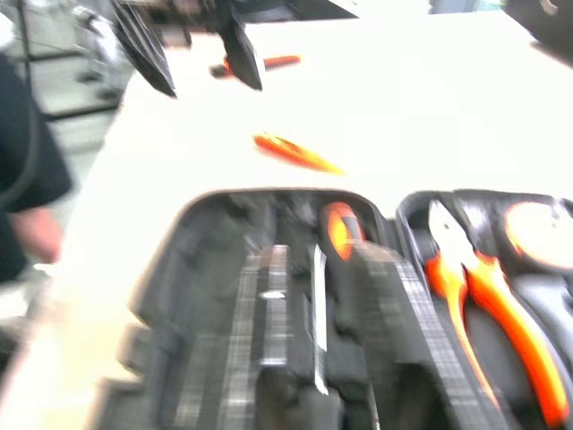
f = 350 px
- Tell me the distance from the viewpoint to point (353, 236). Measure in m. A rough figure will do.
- 0.22 meters or so.
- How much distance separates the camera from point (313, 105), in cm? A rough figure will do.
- Point (313, 105) sits about 37 centimeters away.
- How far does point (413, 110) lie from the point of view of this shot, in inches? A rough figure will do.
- 14 inches.
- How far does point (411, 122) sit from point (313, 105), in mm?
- Somewhere around 101 millimeters.
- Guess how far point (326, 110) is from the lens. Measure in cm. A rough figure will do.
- Estimated at 36 centimeters.
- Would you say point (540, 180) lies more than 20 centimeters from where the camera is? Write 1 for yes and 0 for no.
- 1
